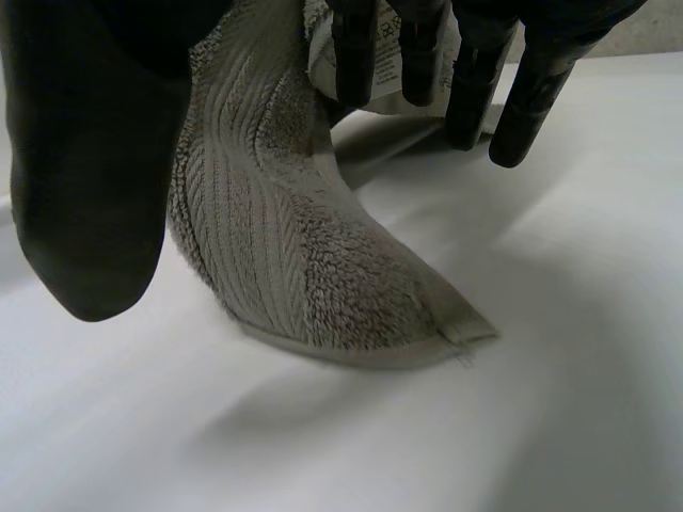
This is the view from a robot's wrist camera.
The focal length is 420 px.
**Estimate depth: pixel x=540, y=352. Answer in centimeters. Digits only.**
16.9

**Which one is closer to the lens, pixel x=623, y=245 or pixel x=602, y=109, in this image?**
pixel x=623, y=245

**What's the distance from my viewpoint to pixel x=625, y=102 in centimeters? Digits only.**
36.9

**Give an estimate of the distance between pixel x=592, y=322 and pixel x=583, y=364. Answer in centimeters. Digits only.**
2.3

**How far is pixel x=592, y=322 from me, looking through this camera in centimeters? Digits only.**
17.4

